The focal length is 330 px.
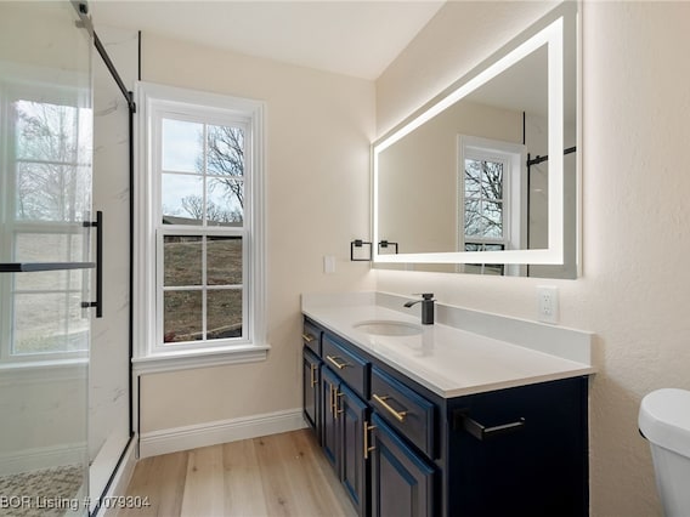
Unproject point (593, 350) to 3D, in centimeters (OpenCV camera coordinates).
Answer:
(78, 29, 104)

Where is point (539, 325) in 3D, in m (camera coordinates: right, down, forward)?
(0.70, 0.24, 1.20)

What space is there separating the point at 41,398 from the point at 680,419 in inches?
73.5

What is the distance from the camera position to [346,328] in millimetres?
1625

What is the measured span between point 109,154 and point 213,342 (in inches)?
50.0

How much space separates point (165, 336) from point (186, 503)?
0.92 metres

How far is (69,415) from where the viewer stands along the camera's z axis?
1.33 meters

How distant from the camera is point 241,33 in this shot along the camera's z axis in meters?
2.00

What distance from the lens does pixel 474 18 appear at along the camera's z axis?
5.07 ft

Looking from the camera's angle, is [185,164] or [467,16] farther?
[185,164]

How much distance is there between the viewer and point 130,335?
78.1 inches

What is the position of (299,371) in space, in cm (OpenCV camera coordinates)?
(-31, 79, 232)

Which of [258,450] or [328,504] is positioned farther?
[258,450]

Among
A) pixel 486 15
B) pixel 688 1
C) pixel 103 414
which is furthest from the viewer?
pixel 103 414

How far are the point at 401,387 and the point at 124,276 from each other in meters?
1.75

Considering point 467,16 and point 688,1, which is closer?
point 688,1

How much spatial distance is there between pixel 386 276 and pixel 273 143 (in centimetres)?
118

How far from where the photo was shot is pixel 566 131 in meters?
1.13

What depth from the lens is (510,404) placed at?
0.94m

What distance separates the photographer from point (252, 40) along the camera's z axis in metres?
2.07

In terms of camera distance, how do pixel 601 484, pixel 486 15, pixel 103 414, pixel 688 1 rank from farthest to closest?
pixel 103 414, pixel 486 15, pixel 601 484, pixel 688 1

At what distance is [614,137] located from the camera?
998 mm

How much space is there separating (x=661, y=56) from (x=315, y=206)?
181cm
